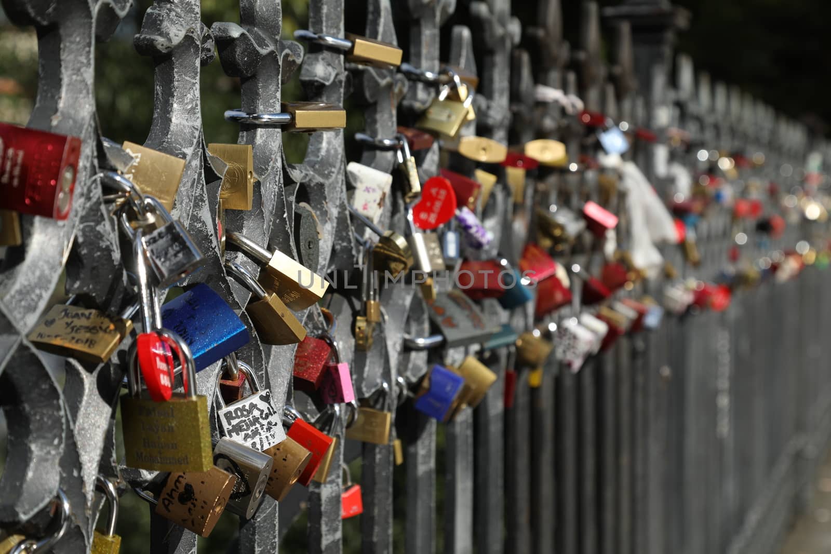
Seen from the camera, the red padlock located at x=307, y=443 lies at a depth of 83.4 cm.
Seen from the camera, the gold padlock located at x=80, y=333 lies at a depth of 67.2 cm.
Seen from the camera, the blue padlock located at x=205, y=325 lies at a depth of 73.0 cm.
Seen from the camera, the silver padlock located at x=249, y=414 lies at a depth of 77.9 cm.
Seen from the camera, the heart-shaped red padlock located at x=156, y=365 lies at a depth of 66.7 cm.
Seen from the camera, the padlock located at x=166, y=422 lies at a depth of 67.7 cm.
